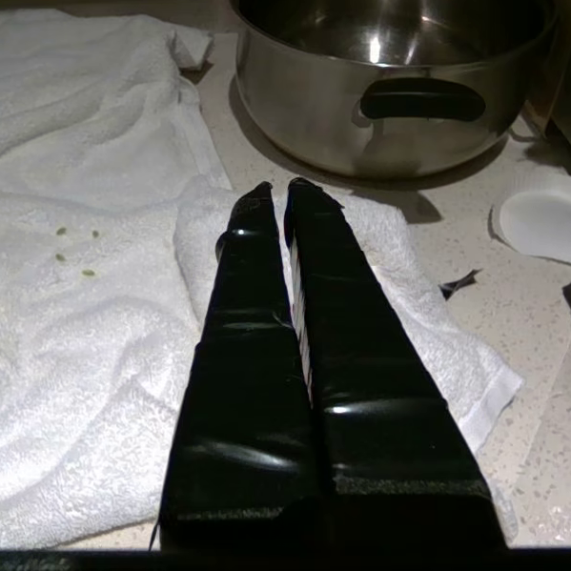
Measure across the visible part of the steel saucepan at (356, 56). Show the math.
Actual span ≈ 22.2 cm
Opposite edges: (237, 56), (542, 56)
Apparent span = 542 − 237 = 305 px
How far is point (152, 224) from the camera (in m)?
0.444
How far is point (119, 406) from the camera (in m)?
0.337
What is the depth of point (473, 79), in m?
0.408
